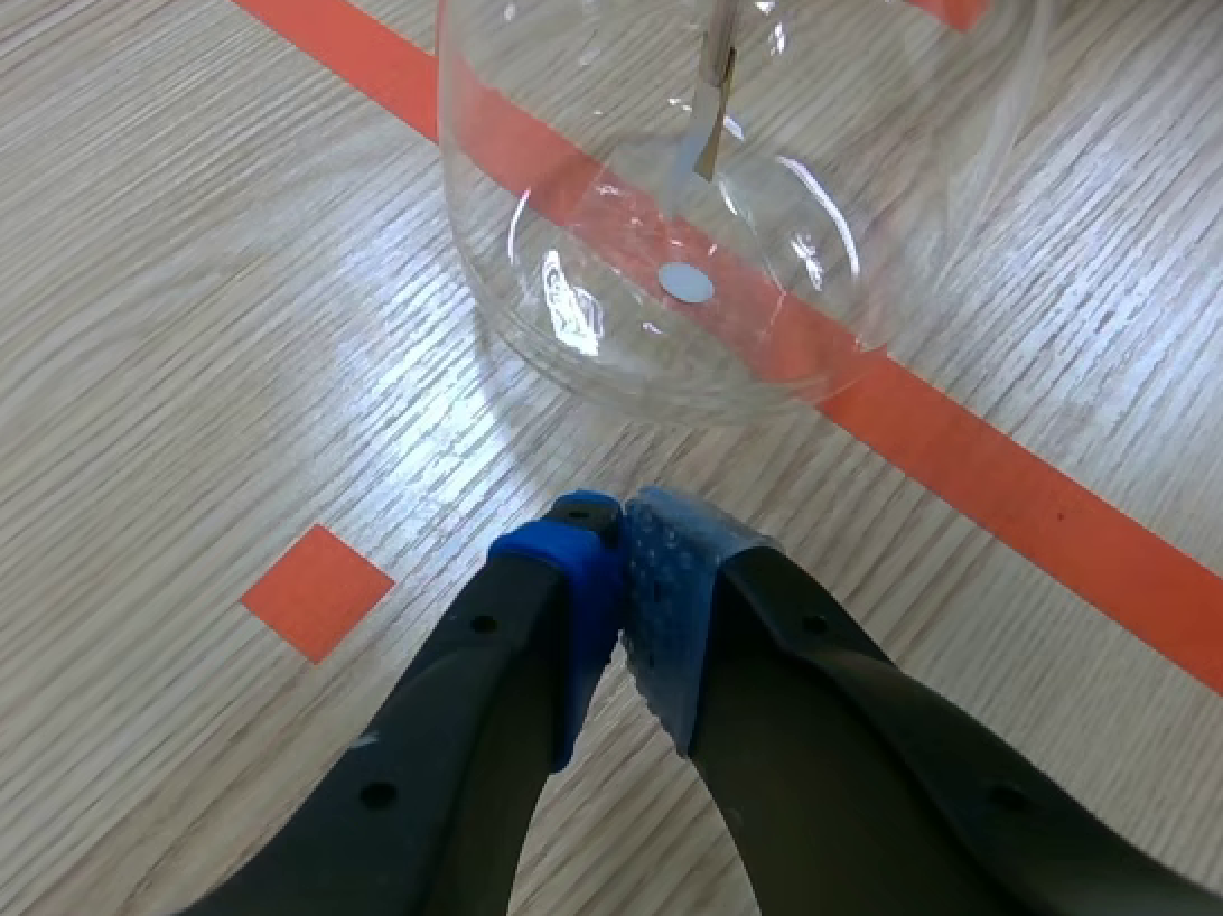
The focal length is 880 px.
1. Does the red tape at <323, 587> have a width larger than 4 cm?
no
